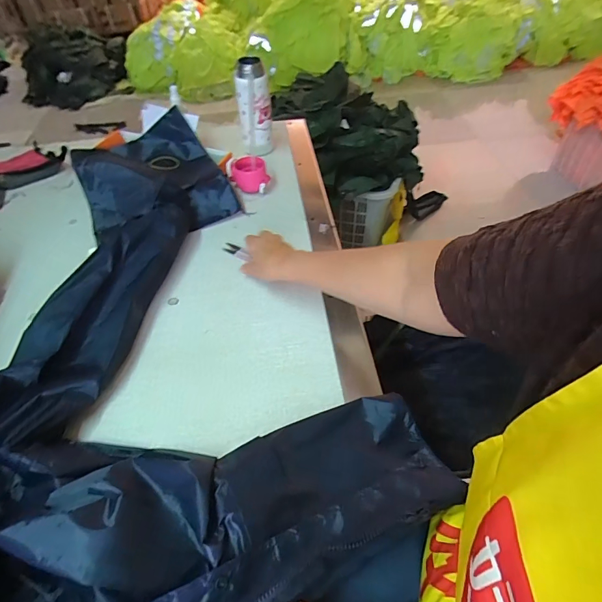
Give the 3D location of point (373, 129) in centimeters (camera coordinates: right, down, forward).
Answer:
(27.4, -64.6, 144.1)

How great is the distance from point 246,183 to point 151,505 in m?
0.588

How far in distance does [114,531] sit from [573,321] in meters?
0.407

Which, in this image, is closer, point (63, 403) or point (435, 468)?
point (435, 468)

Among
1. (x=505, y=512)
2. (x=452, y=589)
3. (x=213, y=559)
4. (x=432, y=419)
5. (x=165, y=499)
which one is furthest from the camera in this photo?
(x=432, y=419)

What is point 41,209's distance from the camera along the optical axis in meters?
0.774

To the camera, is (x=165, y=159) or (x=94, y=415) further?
(x=165, y=159)

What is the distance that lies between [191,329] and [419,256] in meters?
0.354

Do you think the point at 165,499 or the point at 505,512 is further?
the point at 165,499

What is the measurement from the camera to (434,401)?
1141mm

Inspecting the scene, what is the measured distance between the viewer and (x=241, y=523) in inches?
13.70

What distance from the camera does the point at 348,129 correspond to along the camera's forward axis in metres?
1.405

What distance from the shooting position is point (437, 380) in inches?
44.26

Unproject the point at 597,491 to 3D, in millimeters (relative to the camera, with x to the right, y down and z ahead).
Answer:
(134, 87, 171)

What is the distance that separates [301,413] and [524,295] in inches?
11.97

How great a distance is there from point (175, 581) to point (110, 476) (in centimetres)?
11.7

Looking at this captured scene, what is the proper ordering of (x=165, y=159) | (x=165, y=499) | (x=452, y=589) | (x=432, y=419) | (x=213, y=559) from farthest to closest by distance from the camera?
(x=432, y=419) > (x=165, y=159) > (x=165, y=499) > (x=213, y=559) > (x=452, y=589)

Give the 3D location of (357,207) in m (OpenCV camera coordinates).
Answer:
(0.231, -0.382, 1.549)

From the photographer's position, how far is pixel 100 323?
52.9cm

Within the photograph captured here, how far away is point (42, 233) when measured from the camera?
729 millimetres

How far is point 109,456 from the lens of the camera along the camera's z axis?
421 millimetres

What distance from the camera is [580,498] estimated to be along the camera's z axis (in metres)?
0.175

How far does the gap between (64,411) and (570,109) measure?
2558mm
